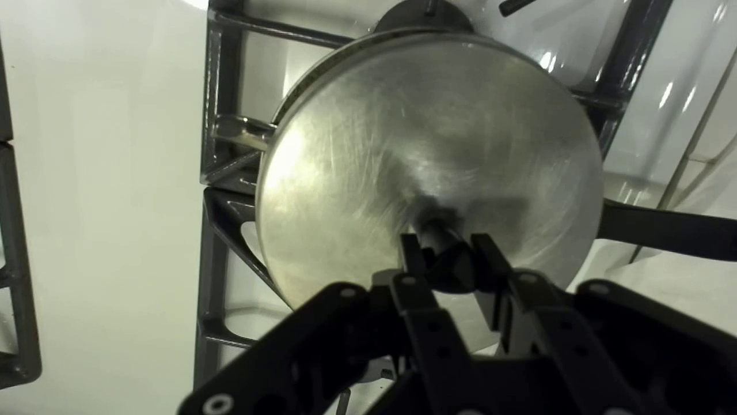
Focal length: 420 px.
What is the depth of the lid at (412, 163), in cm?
17.6
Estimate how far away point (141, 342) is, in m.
0.37
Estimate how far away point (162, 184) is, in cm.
31.2
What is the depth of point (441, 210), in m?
0.18
